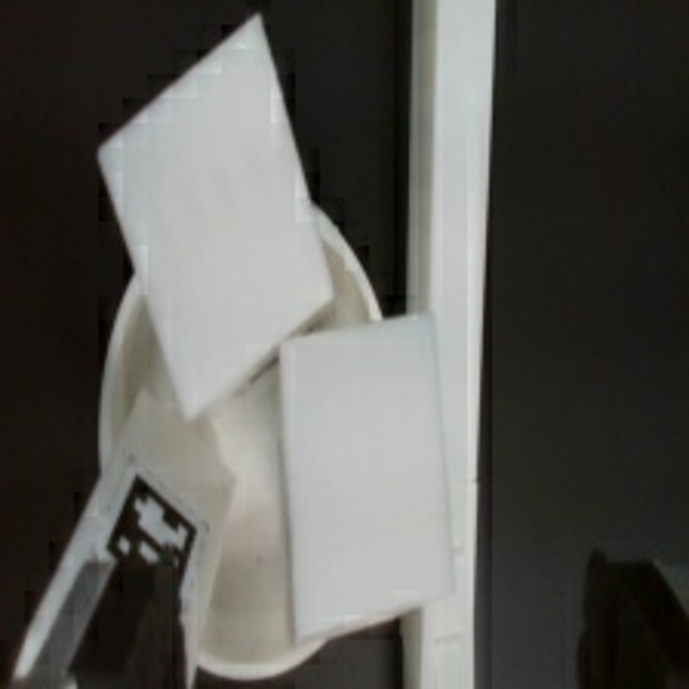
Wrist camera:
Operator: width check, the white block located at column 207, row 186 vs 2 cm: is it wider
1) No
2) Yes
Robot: 2) Yes
